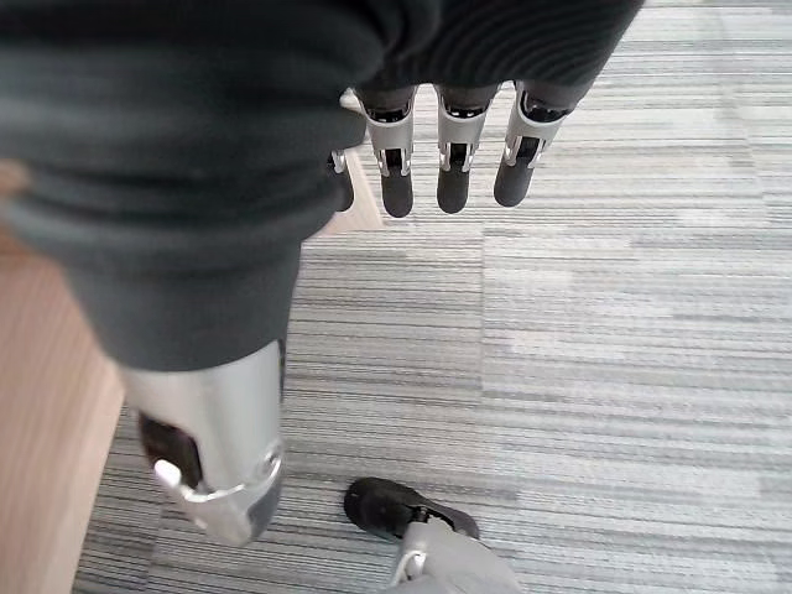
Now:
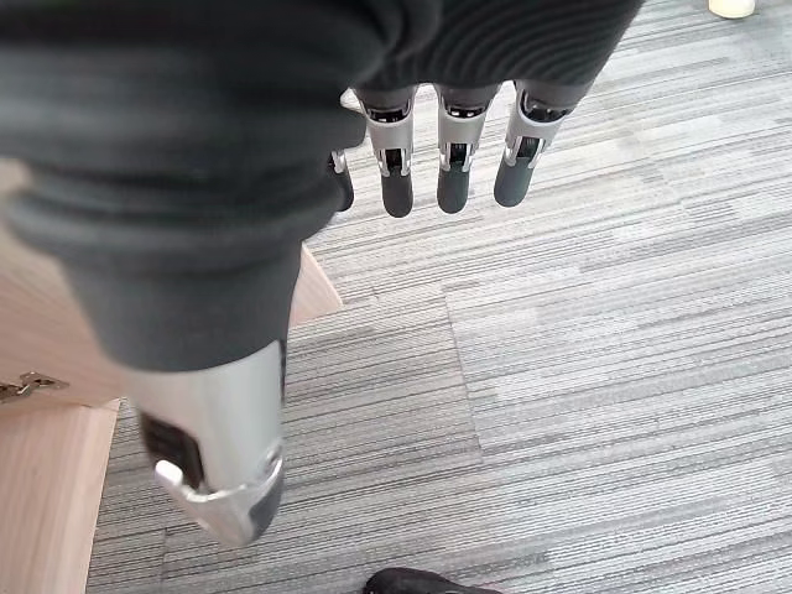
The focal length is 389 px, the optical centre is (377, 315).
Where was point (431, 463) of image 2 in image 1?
[432, 390]
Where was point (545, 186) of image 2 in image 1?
[621, 145]
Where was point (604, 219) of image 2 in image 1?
[673, 196]
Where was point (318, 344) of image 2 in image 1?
[351, 257]
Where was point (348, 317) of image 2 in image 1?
[384, 238]
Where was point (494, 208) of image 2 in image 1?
[563, 159]
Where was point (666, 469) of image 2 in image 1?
[654, 454]
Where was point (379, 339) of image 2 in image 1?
[409, 267]
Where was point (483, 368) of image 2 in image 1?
[503, 318]
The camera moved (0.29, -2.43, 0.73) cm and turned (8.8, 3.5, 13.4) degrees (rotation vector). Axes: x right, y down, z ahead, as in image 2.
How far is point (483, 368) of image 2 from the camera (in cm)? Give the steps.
In image 1: (503, 318)
Lens distortion: small
With the camera's turn undone = (503, 318) rotated by (-8.8, -3.5, -13.4) degrees = (482, 351)
Shift in y = 351 - 368 = -17 px
Pixels from centre = 351 - 315 = 36 px
Depth = (focal length * move down - pixels from centre * move ahead) / shift = (389 * (-2.43) - 36 * 0.73) / (-17) = (-945.27 - 26.28) / (-17) = -971.55 / (-17) = 57.1 cm
